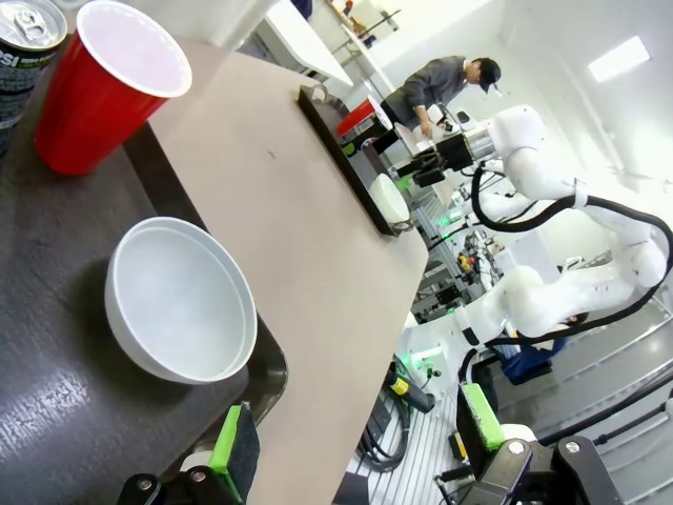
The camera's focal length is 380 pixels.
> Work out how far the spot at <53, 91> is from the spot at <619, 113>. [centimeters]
454.3
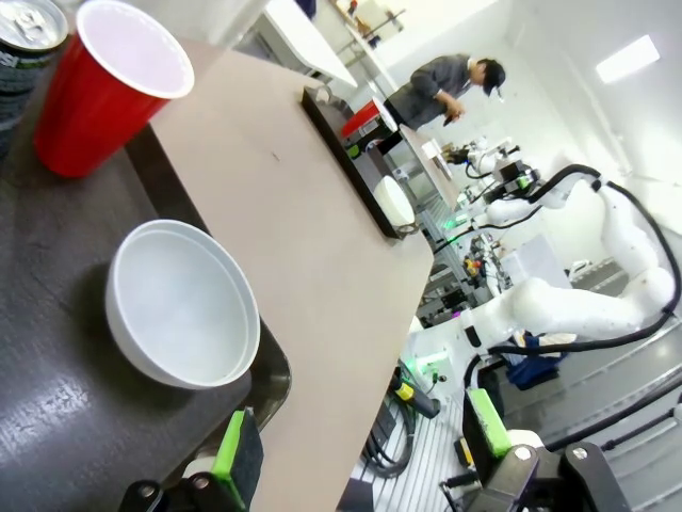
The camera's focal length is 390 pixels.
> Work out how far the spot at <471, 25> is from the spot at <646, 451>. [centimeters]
475.5
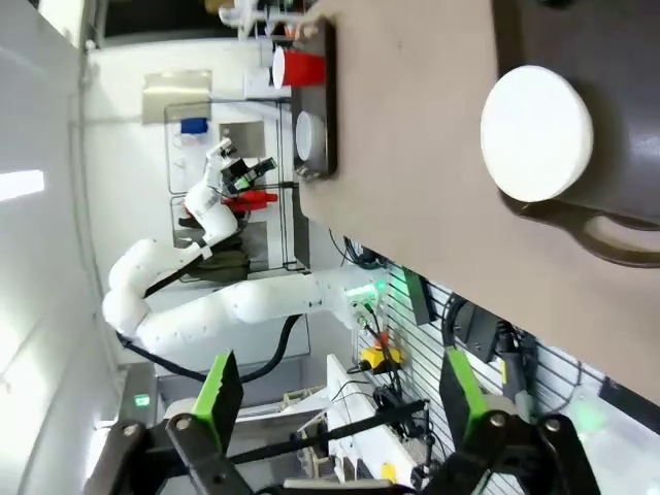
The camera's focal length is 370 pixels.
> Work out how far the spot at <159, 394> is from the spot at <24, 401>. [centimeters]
233.3
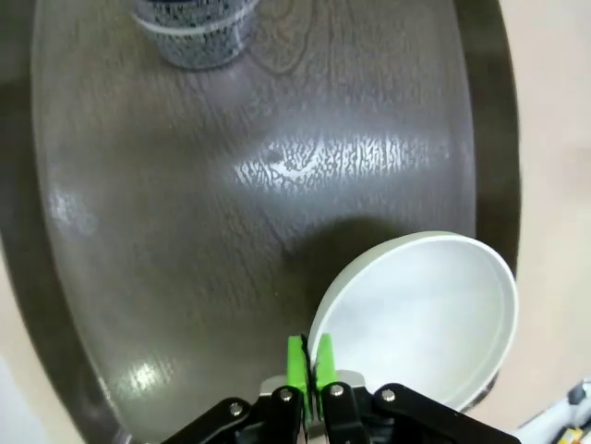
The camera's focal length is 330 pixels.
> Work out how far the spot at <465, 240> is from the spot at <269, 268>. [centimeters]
9.5
